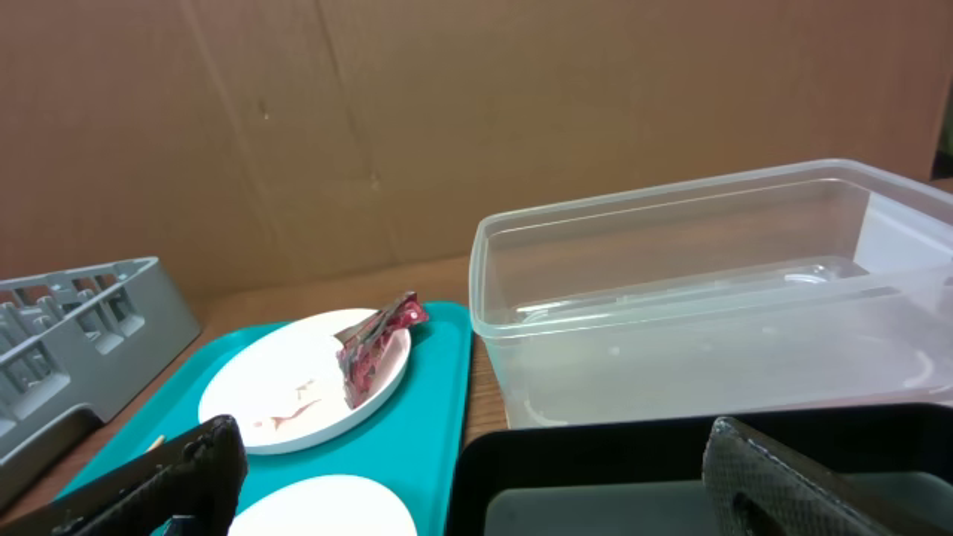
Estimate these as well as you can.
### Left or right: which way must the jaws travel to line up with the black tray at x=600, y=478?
Right

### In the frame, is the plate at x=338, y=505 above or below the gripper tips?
Below

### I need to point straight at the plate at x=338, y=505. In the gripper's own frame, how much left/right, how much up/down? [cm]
Left: 7.6 cm, then down: 16.3 cm

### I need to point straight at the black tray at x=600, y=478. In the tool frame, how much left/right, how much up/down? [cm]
Right: 7.6 cm, then down: 16.5 cm

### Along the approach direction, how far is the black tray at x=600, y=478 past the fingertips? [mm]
139 mm

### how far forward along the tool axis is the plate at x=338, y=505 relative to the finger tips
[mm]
117 mm

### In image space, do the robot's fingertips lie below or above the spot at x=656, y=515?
Above

